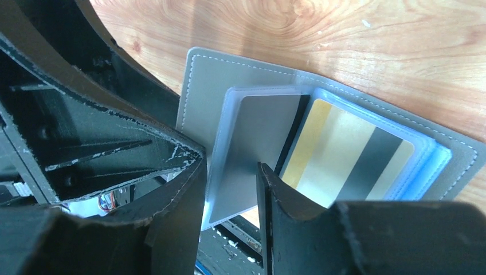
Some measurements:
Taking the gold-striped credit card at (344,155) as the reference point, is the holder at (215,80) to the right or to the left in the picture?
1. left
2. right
1.
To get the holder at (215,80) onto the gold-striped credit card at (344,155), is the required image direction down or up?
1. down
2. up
1.
